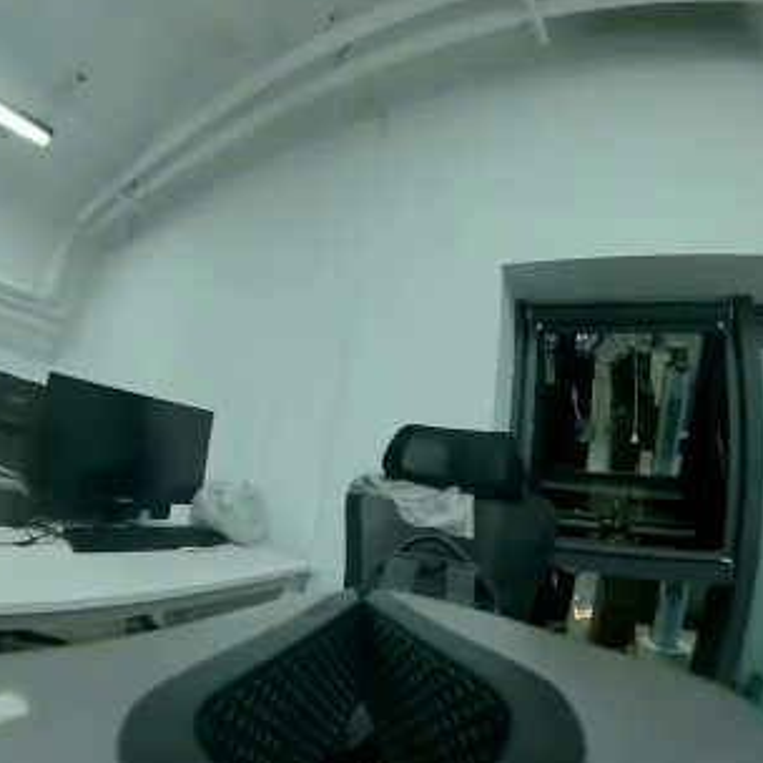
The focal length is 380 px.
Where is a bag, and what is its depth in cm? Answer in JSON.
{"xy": [232, 510], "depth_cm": 143.6}
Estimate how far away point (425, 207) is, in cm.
150.7
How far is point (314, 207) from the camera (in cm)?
188.5
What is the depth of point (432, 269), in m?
1.424
